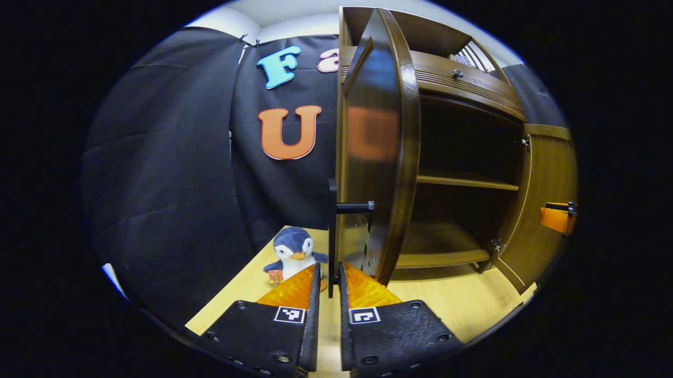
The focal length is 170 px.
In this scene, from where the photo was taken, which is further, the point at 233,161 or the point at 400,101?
the point at 233,161

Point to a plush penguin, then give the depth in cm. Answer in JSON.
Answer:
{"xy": [292, 254], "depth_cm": 33.4}

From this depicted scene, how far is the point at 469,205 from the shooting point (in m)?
0.536

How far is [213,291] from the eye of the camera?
496mm

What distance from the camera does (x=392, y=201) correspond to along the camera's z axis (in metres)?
0.106

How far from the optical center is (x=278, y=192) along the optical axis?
2.518 ft

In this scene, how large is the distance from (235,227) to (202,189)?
0.252 meters

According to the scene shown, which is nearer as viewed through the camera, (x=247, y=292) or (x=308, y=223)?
(x=247, y=292)

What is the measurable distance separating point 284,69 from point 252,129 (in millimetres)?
388

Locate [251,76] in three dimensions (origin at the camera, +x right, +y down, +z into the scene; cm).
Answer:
(-43.1, -66.6, 58.3)

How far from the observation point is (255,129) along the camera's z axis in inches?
26.06

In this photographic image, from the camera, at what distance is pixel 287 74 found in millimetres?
603

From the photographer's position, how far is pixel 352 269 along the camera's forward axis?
126 millimetres

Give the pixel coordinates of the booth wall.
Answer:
(168, 173)

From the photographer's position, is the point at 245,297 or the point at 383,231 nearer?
the point at 383,231

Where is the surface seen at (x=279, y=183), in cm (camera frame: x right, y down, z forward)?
(-25.8, -4.0, 75.2)

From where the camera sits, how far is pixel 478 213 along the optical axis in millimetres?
480

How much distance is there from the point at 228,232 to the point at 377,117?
0.766 m

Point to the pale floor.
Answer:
(463,299)

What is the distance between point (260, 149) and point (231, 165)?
163mm
